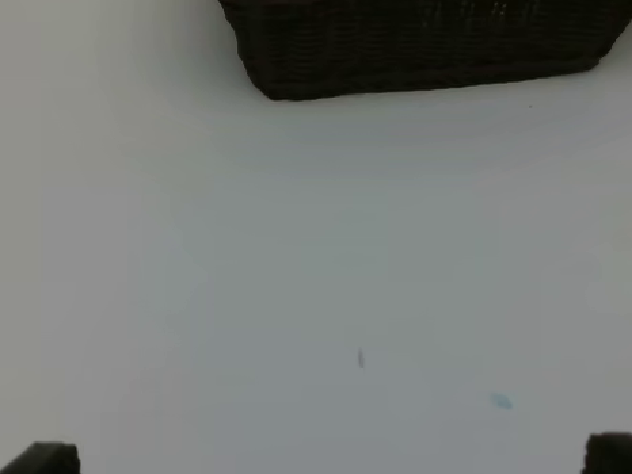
depth of the spot at pixel column 126, row 458 ... 15.3 in
the spot at pixel column 313, row 186 depth value ... 19.6 in
distance camera to the spot at pixel column 90, row 291 ... 17.6 in
the spot at pixel column 410, row 243 distance to camera ... 18.6 in
camera-nearest of the spot at pixel column 577, row 381 and the spot at pixel column 427, row 198 ... the spot at pixel column 577, row 381
